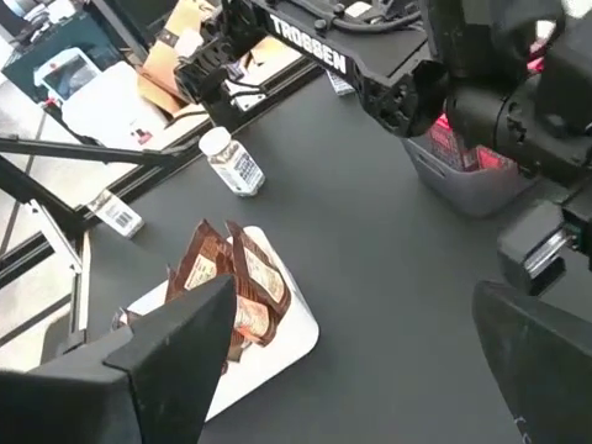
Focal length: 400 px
Query: When painting this scene from back to front, would the white-capped jar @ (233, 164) be painted after the packet @ (254, 269)?
Result: no
Query: If the image is revealed gradually from the bottom up, which of the white-capped jar or the packet @ (254, 269) appears first?
Result: the packet
